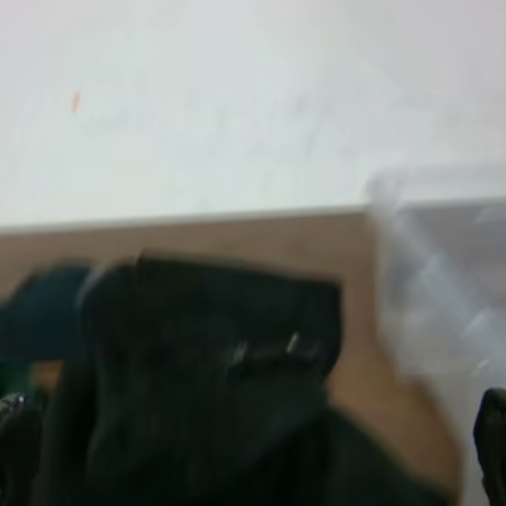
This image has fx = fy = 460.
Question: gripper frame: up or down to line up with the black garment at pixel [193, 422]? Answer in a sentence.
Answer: Shift down.

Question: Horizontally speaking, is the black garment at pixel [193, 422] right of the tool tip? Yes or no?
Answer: no

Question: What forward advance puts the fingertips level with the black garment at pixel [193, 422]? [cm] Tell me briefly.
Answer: 10.7 centimeters ahead.

